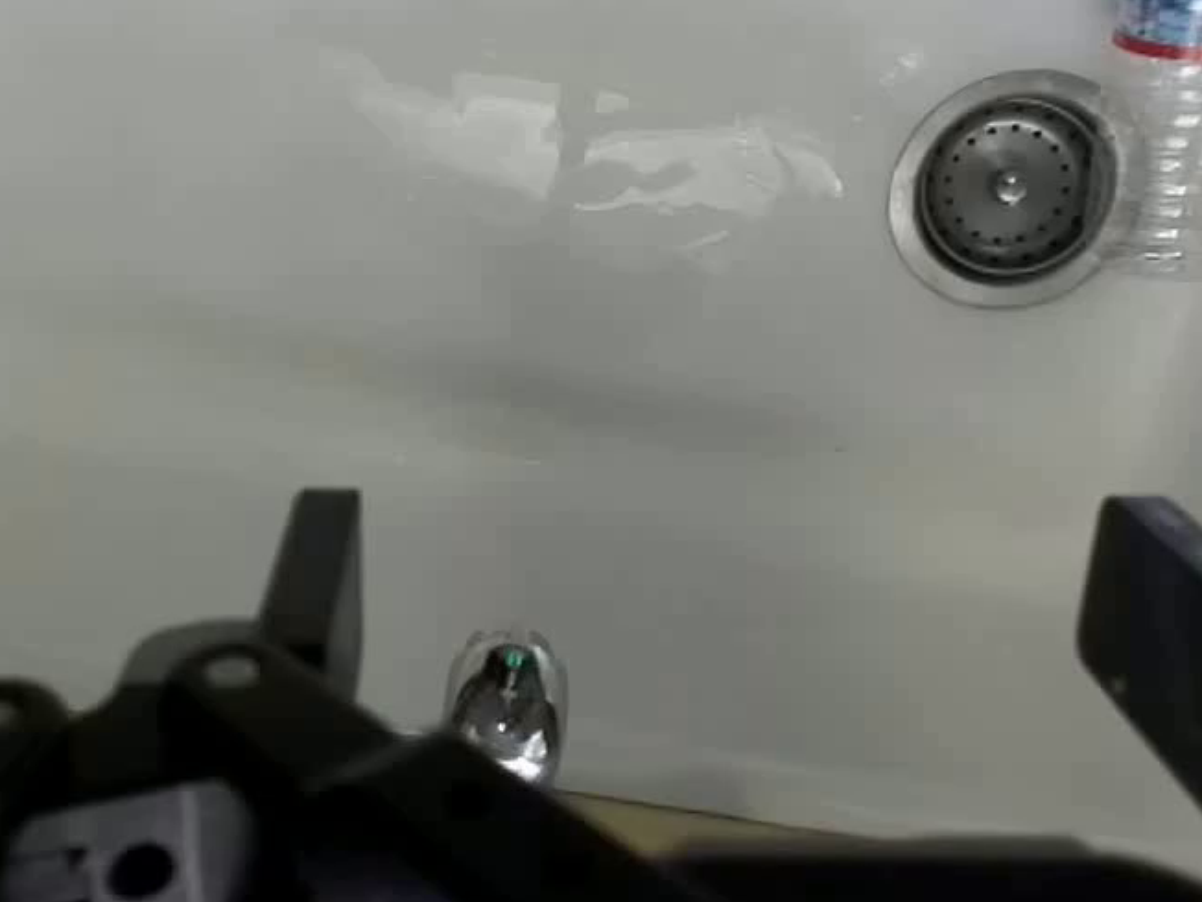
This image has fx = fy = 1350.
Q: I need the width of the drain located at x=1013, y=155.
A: 0.096 m.
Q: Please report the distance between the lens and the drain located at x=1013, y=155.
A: 0.607 m.
